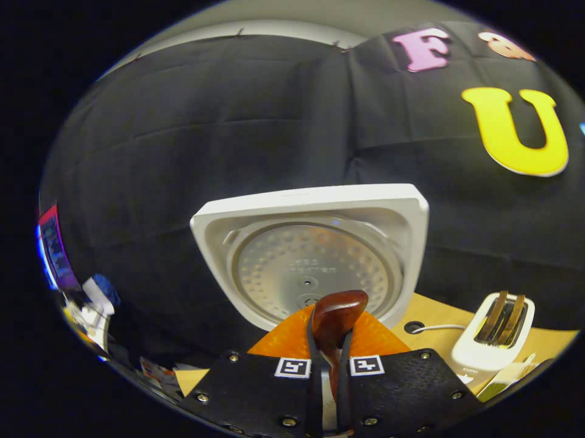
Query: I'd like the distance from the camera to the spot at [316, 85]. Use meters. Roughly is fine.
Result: 0.63 m
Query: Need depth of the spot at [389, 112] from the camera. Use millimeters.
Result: 542 mm
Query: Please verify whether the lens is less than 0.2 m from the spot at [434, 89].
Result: No
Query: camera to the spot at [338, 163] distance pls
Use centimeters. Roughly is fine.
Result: 73 cm
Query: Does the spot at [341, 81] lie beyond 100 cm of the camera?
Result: No
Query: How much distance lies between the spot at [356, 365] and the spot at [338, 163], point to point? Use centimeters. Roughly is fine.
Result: 76 cm
